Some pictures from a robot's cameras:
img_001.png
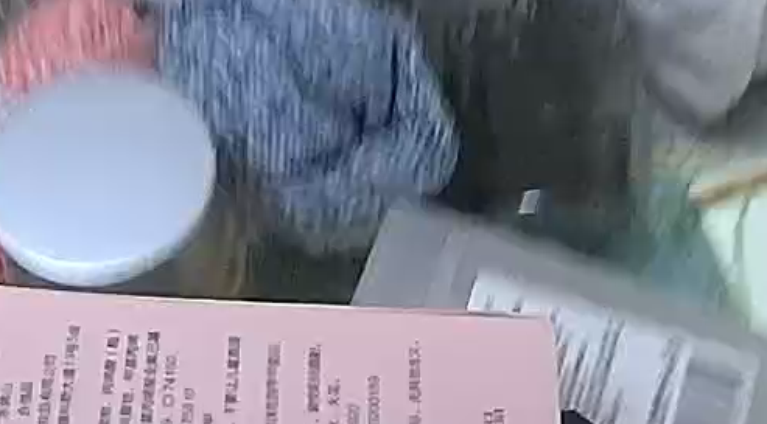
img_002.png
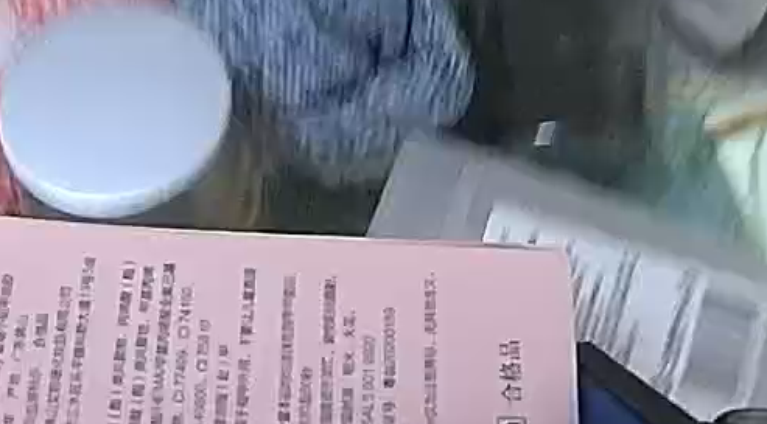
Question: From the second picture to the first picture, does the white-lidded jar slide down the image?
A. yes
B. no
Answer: A.

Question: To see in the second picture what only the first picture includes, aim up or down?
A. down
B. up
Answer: B.

